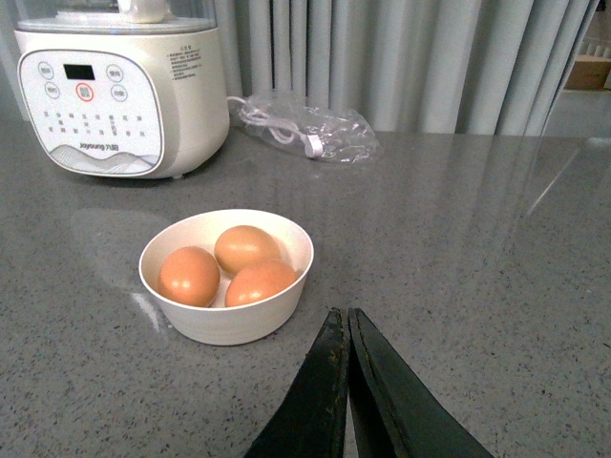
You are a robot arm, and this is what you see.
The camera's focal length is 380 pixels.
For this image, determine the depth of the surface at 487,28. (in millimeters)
roughly 601 mm

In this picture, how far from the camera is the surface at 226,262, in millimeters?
roughly 285 mm

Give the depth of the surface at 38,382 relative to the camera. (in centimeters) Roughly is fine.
roughly 23 cm

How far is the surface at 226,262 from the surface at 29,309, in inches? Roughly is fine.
roughly 6 in

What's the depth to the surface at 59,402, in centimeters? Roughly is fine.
roughly 22 cm

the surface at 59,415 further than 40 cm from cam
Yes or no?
no

